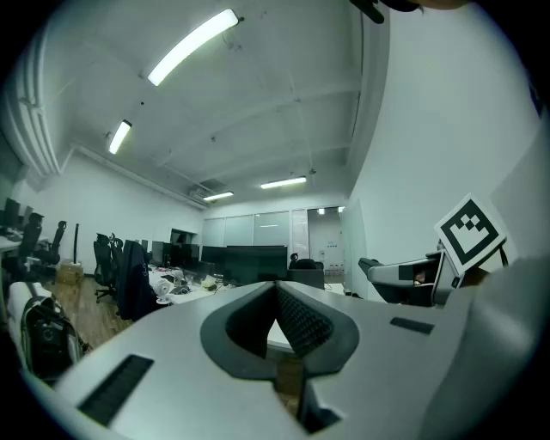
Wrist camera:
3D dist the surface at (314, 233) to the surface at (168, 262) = 4.17 m.
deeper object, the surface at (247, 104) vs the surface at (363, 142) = The surface at (363, 142).
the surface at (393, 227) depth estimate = 1.44 m.
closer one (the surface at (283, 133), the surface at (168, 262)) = The surface at (168, 262).
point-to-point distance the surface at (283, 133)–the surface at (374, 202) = 2.70 m.
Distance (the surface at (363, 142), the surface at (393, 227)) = 2.44 m.
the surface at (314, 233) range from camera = 4.40 m.
